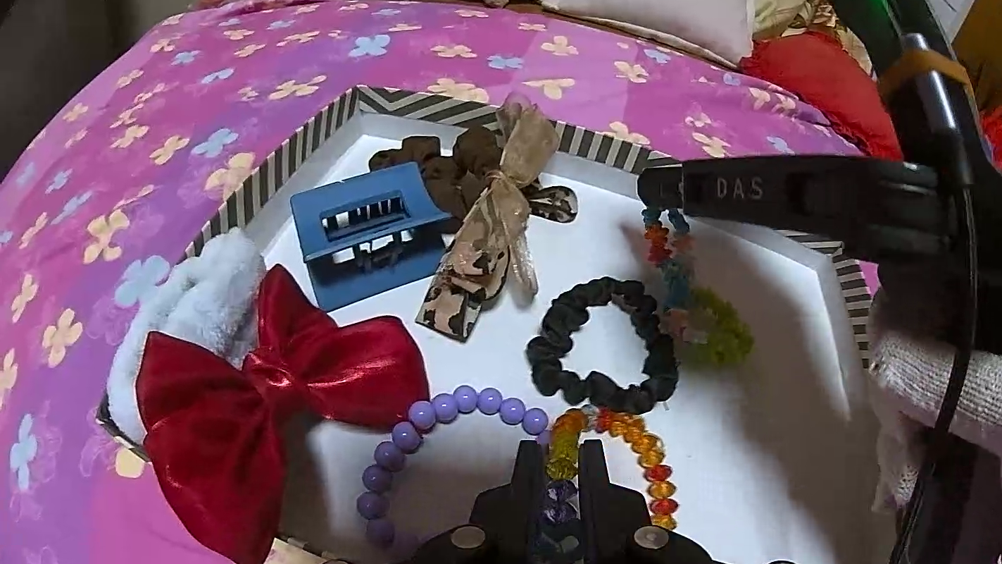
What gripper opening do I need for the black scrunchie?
58 millimetres
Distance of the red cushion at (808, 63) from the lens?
559 millimetres
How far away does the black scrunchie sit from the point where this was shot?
181 millimetres
